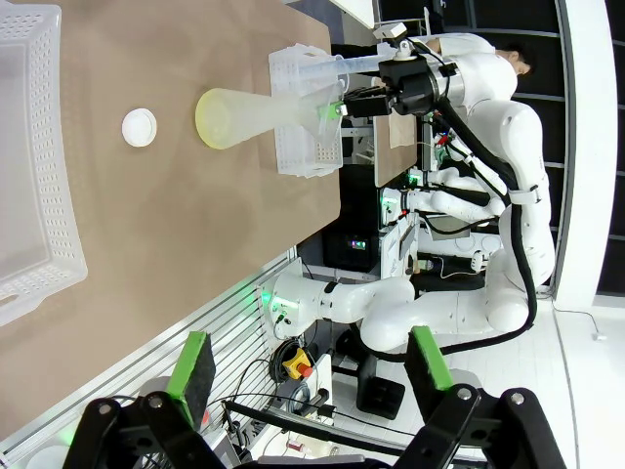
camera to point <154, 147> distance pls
Close to 462 millimeters.
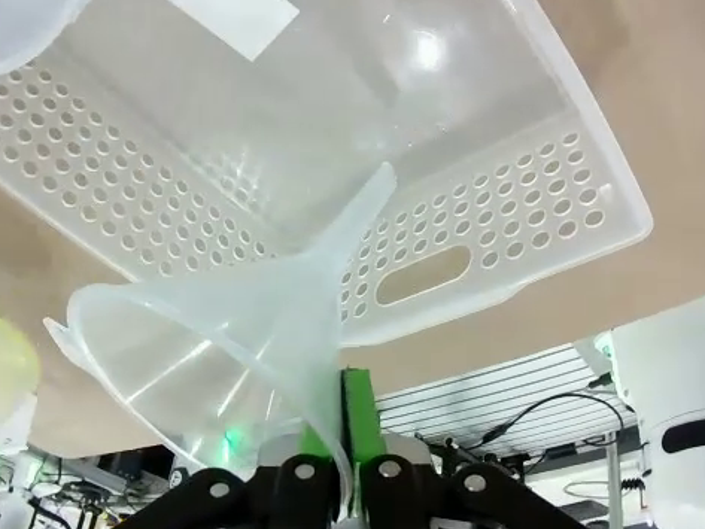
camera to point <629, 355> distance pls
Close to 501 millimeters.
